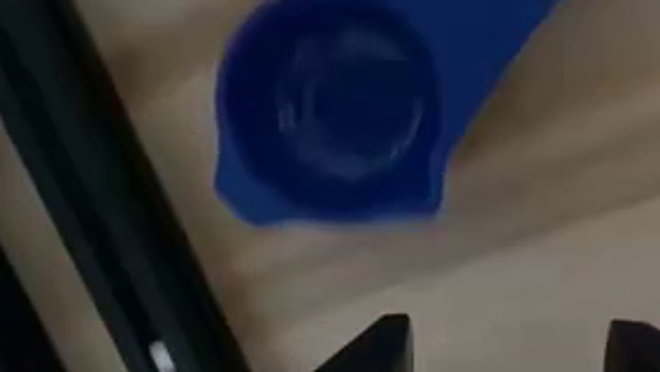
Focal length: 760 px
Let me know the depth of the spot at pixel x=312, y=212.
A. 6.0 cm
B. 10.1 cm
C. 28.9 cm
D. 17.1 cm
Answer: D. 17.1 cm
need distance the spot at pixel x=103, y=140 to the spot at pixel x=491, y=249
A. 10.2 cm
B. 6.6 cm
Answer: A. 10.2 cm
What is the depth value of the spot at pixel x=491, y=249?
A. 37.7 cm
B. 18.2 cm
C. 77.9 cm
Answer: B. 18.2 cm
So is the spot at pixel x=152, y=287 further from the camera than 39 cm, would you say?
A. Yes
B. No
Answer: B. No
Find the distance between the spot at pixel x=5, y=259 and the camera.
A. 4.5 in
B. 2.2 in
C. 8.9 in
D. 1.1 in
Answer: C. 8.9 in
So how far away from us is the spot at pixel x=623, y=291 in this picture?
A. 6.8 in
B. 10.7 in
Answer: A. 6.8 in
